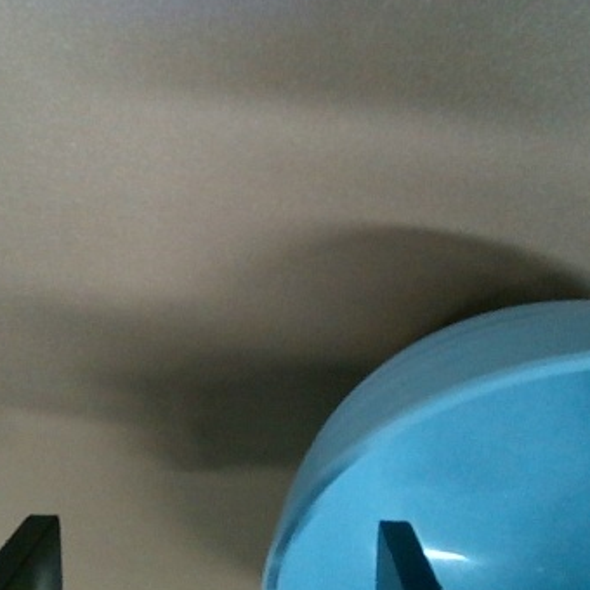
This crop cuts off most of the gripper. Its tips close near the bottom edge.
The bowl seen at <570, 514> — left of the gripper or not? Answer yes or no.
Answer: No.
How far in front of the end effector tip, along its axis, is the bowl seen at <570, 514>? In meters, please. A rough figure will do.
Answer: 0.03
